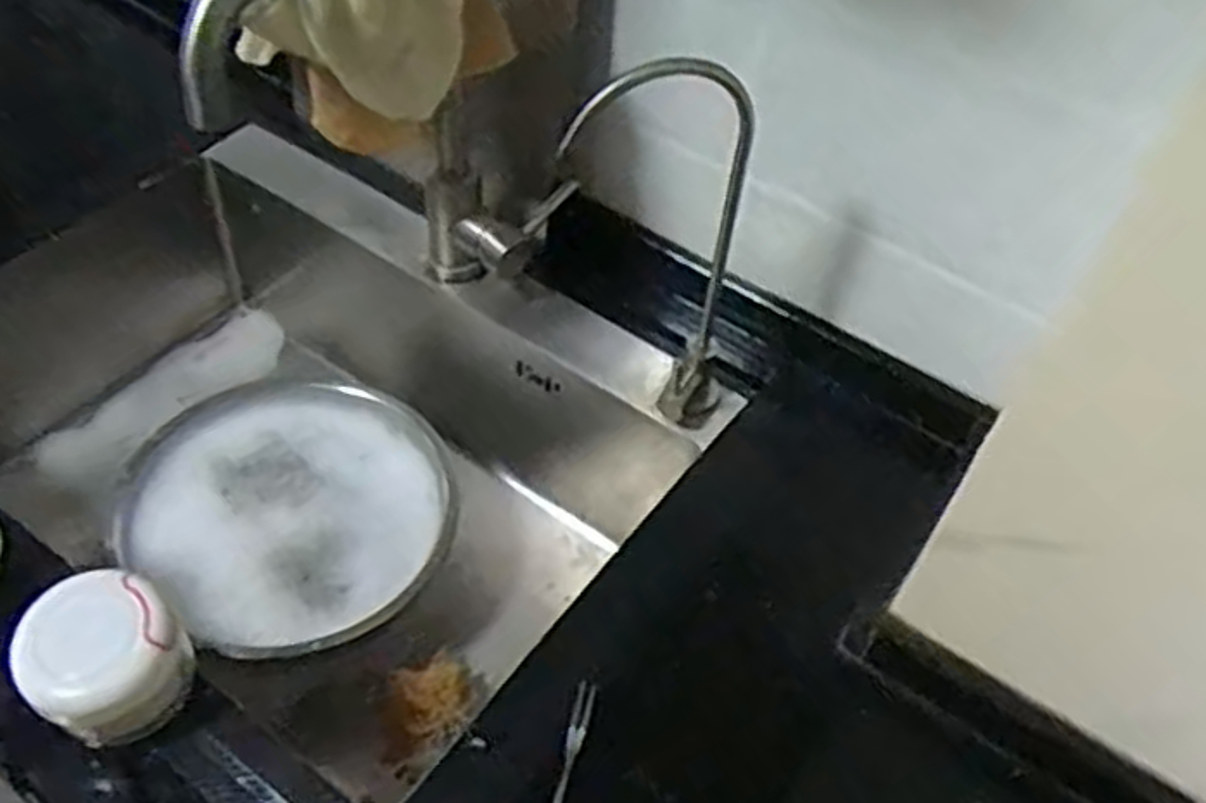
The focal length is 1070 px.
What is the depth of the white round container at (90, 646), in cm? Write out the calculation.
Edges: (7, 657), (195, 657)
Real size ≈ 10.9 cm
Apparent size = 195 − 7 = 188 px
Distance from the camera = focal length × real size ÷ apparent size = 1070 × 10.9 ÷ 188 = 62.0 cm
